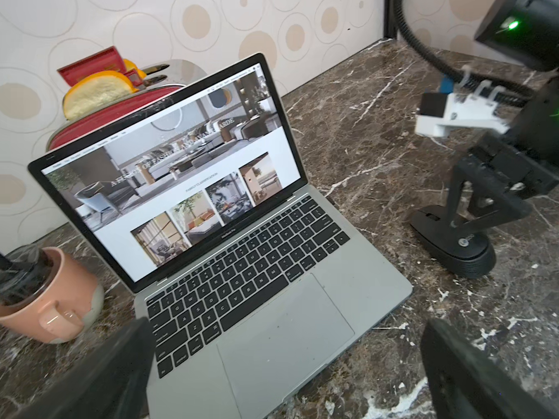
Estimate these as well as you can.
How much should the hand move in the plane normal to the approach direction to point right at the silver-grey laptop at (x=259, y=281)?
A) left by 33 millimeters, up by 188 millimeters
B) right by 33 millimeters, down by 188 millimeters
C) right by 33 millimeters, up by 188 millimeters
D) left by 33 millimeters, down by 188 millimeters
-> D
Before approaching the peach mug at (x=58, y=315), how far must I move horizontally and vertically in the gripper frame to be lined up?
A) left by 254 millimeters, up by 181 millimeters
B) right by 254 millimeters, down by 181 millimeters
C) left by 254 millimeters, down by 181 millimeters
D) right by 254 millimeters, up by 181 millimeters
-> C
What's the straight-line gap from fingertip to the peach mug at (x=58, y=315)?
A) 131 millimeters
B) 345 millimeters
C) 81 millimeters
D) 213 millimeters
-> B
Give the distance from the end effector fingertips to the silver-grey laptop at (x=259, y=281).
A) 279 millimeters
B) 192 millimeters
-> A
